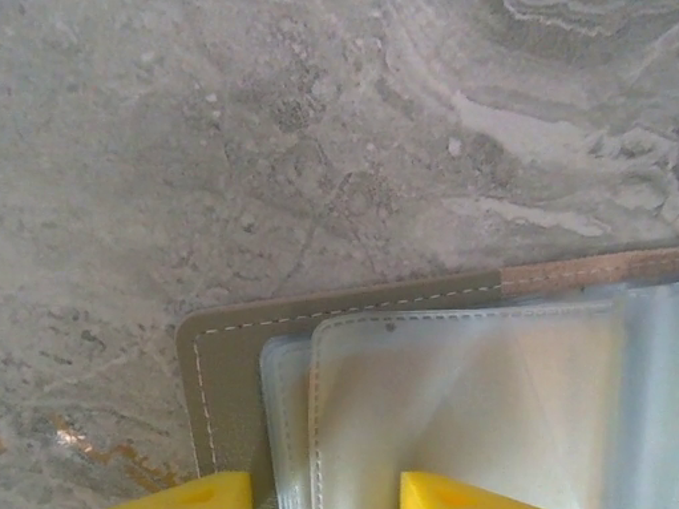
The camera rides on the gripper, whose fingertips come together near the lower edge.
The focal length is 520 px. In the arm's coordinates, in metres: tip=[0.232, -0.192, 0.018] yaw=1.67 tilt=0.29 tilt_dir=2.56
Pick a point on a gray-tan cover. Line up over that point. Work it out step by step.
Gray-tan cover: at (223, 383)
Going straight down, the gripper lands at: (320, 490)
Gap right in the image ~ -0.017 m
Gap up in the image ~ 0.021 m
Image right, in the arm's axes = (cos(yaw), sin(yaw)) = (cos(1.67), sin(1.67)) = (-0.099, 0.995)
Image up, in the arm's axes = (-sin(yaw), cos(yaw)) = (-0.995, -0.099)
Move = gap right * image right + gap up * image up = -0.017 * (-0.099, 0.995) + 0.021 * (-0.995, -0.099) = (-0.019, -0.019) m
Target = tip + move = (0.232, -0.192) + (-0.019, -0.019) = (0.213, -0.211) m
Distance to move = sqrt((-0.019)**2 + (-0.019)**2) = 0.027 m
Lined up before the move (within 0.02 m)? 0.027 >= 0.02, so no
